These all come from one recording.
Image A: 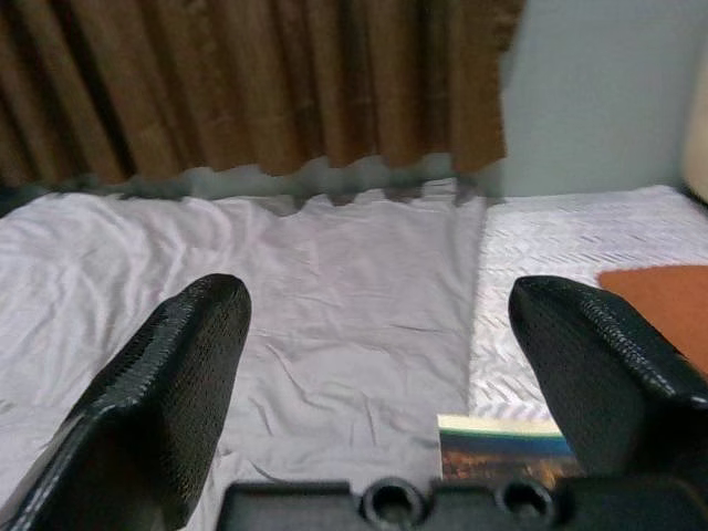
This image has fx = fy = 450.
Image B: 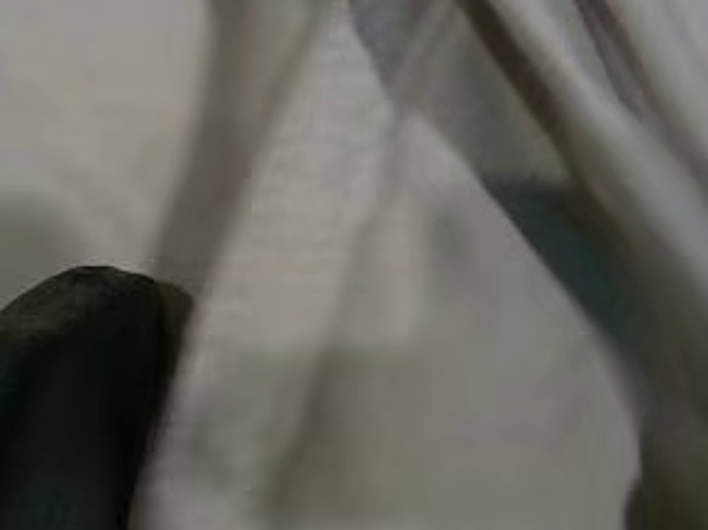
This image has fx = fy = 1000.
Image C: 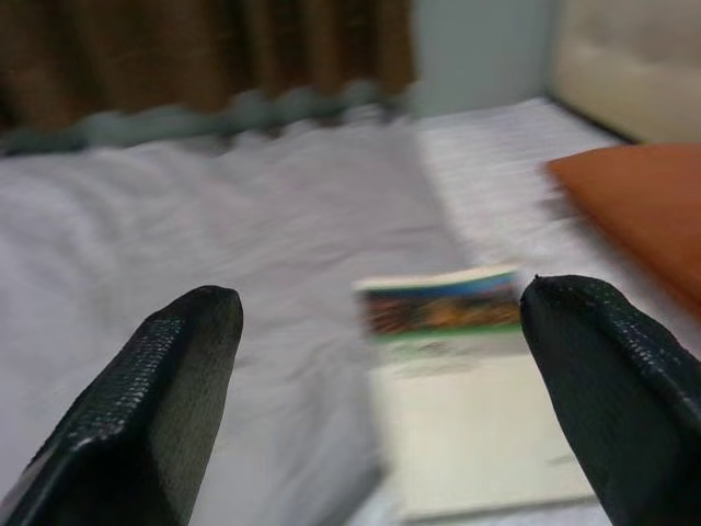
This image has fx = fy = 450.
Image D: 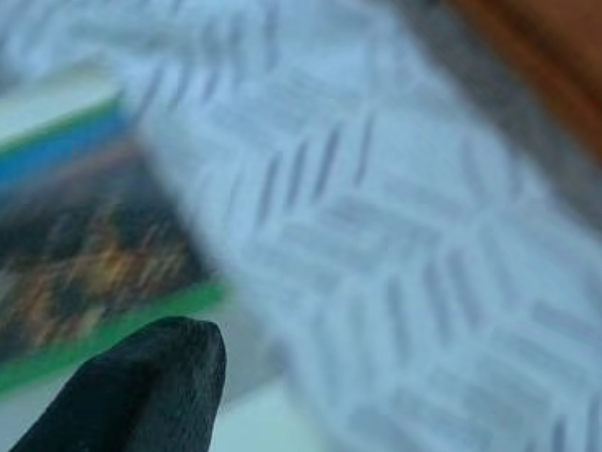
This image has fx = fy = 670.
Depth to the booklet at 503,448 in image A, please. 41.8 cm
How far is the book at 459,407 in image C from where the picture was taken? 43.1 cm
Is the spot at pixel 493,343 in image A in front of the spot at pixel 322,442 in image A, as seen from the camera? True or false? false
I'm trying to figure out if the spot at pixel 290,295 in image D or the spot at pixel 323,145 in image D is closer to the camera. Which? the spot at pixel 290,295 in image D
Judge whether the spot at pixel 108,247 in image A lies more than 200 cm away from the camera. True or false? false
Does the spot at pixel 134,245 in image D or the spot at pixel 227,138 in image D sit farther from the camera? the spot at pixel 227,138 in image D
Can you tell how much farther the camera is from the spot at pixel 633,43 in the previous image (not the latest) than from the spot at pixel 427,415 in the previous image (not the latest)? 38.5 cm
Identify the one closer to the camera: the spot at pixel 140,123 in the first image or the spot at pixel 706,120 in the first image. the spot at pixel 706,120 in the first image
